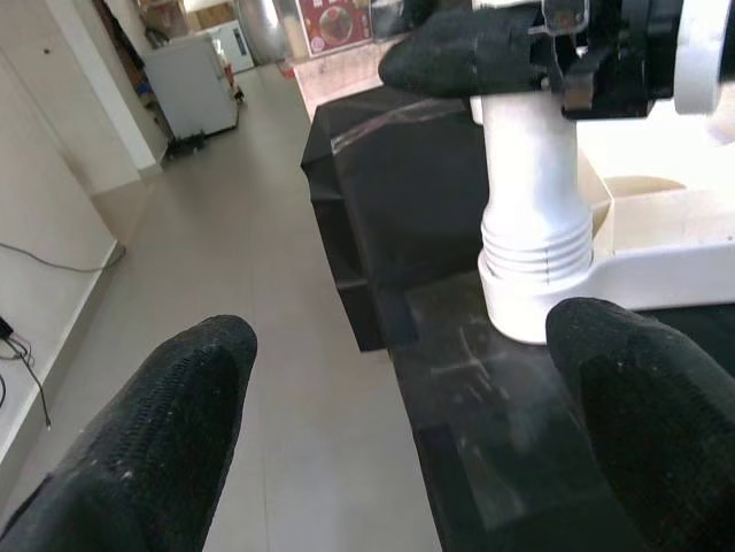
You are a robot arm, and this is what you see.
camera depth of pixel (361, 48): 113.6 cm
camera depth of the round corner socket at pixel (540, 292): 22.4 cm
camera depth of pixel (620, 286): 22.9 cm
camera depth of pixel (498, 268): 22.9 cm
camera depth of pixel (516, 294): 22.9 cm
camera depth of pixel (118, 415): 6.5 cm
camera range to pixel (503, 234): 22.0 cm
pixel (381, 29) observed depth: 112.1 cm
